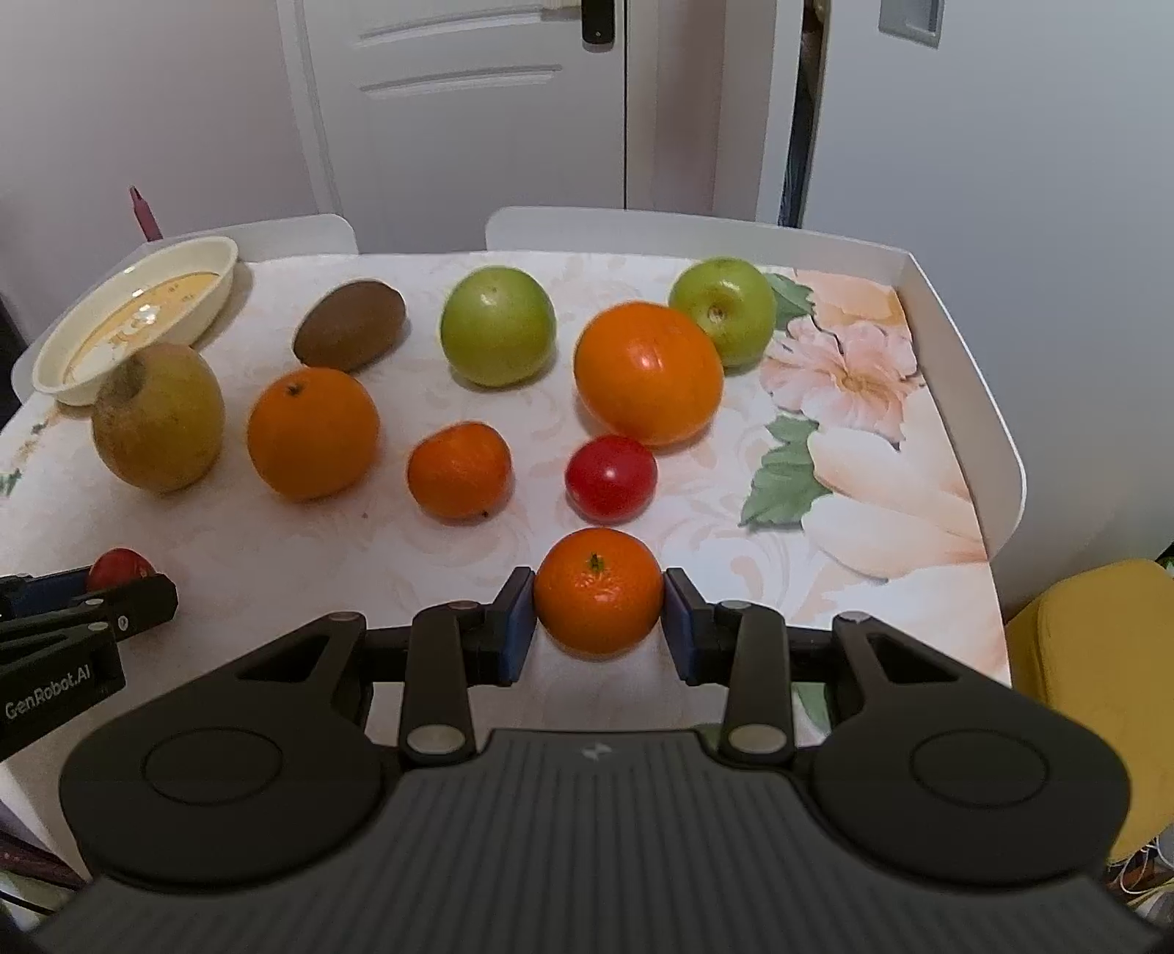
In real life, the one that is shorter in length out of the red tomato @ (609, 472) and the green fruit @ (499, 316) is the red tomato.
Looking at the image, the red tomato @ (609, 472) is positioned relative to the green fruit @ (499, 316) in this vertical direction: down.
